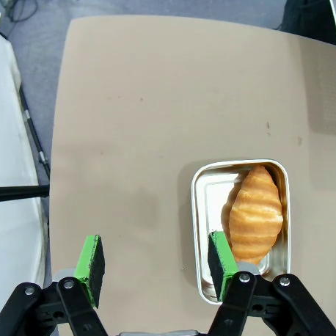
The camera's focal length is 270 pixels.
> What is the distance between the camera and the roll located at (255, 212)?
30.5 cm.
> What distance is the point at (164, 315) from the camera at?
36.0 cm.
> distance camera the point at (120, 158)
36.9 cm.
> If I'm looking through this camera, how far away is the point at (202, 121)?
37.4 cm.
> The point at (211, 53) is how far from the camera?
38.0 cm.
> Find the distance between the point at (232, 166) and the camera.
35.0 cm.
